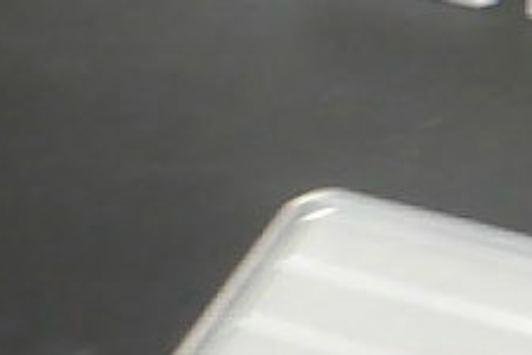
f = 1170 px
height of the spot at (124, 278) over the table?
Its height is 0.0 inches.
